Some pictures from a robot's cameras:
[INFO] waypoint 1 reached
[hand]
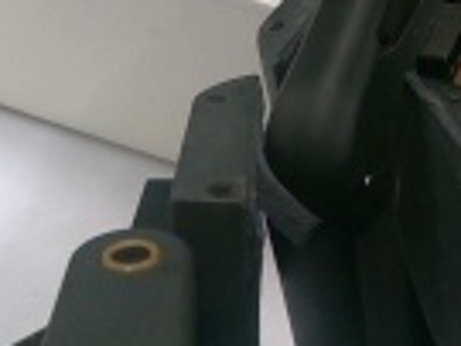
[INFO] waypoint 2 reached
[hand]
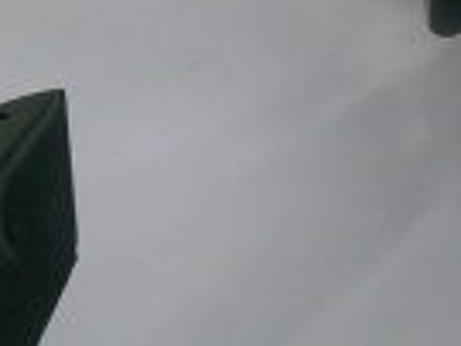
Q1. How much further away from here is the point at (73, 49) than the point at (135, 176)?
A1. About 47 millimeters.

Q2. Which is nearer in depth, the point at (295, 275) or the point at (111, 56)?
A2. The point at (295, 275).

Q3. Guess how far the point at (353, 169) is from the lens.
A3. About 262 millimeters.

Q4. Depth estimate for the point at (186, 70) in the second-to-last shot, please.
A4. About 313 millimeters.

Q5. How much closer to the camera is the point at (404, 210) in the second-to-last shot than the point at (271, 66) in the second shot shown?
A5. 181 millimeters.

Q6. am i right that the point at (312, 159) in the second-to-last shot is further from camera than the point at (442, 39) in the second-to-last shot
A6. No.

